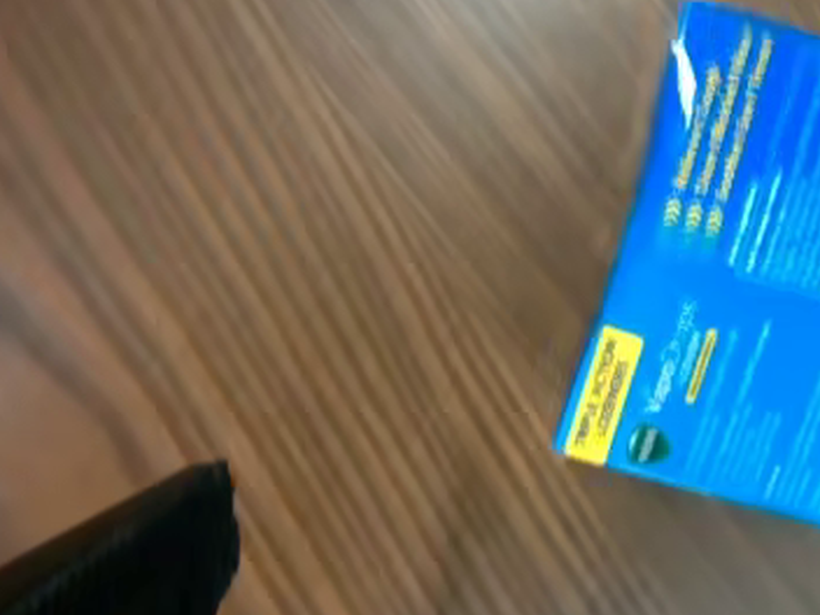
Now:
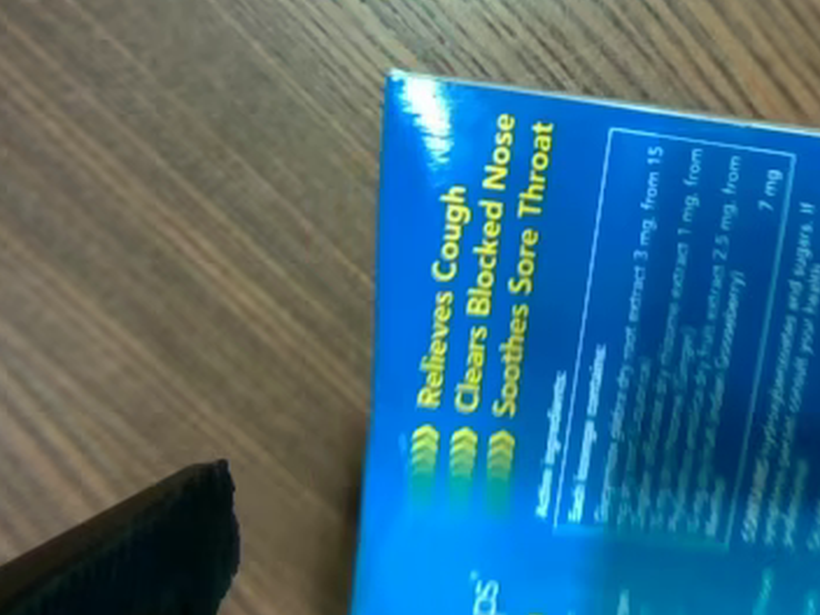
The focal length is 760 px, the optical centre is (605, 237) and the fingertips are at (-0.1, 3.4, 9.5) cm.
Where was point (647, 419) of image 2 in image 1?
[799, 215]
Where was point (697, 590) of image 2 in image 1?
[810, 326]
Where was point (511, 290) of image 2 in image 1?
[737, 127]
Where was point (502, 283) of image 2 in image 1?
[733, 122]
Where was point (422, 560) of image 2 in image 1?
[655, 282]
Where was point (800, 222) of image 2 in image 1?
out of view
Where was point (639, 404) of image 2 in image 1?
[796, 205]
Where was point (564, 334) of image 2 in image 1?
[762, 157]
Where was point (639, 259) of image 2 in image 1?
[809, 121]
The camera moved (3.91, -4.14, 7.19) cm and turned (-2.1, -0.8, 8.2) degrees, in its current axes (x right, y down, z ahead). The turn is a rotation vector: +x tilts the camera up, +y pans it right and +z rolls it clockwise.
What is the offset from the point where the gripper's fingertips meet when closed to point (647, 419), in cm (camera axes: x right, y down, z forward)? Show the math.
Same point in image 1: (799, 215)
Lens distortion: small
With the camera's turn undone = (799, 215) rotated by (2.1, 0.8, -8.2) degrees = (804, 159)
Shift in y = 159 - 419 = -260 px
Pixels from centre = 159 - 237 = -78 px
Depth = (focal length · move down - pixels from centre · move ahead) / shift = (760 · (-4.14) - (-78) · 7.19) / (-260) = (-3146.4 - (-560.82)) / (-260) = -2585.58 / (-260) = 9.9 cm
Right of the camera = (x - centre x) · depth / focal length = (647 - 605) · 9.9 / 760 = 0.5 cm
Down from the camera = (y - centre y) · depth / focal length = (419 - 237) · 9.9 / 760 = 2.4 cm
Offset = (right, down, depth) - fingertips = (0.5, 2.4, 9.9) - (-0.1, 3.4, 9.5) = (0.6, -1.0, 0.4) cm
If I closed now, would that point be between the fingertips? maybe
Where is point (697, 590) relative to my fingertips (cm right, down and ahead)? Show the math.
Same point in image 1: (810, 326)
Lens distortion: small
With the camera's turn undone = (810, 326) rotated by (2.1, 0.8, -8.2) degrees = (829, 267)
Shift in y = 267 - 590 = -323 px
Pixels from centre = 267 - 237 = 30 px
Depth = (focal length · move down - pixels from centre · move ahead) / shift = (760 · (-4.14) - 30 · 7.19) / (-323) = (-3146.4 - 215.7) / (-323) = -3362.1 / (-323) = 10.4 cm
Right of the camera = (x - centre x) · depth / focal length = (697 - 605) · 10.4 / 760 = 1.3 cm
Down from the camera = (y - centre y) · depth / focal length = (590 - 237) · 10.4 / 760 = 4.8 cm
Offset = (right, down, depth) - fingertips = (1.3, 4.8, 10.4) - (-0.1, 3.4, 9.5) = (1.4, 1.4, 0.9) cm
If I closed now, would that point be between the fingertips? maybe
